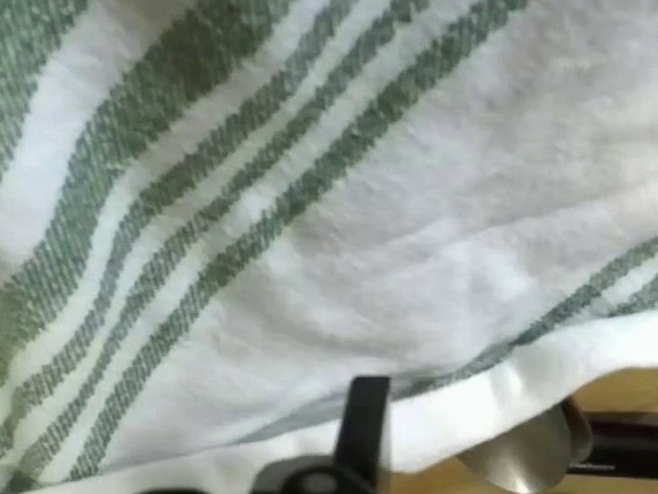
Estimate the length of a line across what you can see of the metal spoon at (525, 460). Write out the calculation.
Physical size ≈ 3.8 cm
Edge pixels: (486, 481), (590, 427)
Size in pixels = √((590 - 486)² + (481 - 427)²) = 117 px
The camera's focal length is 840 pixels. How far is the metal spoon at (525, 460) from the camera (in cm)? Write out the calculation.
Depth = focal length · physical size / size in pixels = 840 · 3.8 / 117 = 27.3 cm
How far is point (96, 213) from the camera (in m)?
0.175
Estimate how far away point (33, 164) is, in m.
0.160
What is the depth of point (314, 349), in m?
0.215
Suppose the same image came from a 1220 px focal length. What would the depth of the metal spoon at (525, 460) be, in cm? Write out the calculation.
Depth = focal length · physical size / size in pixels = 1220 · 3.8 / 117 = 39.6 cm
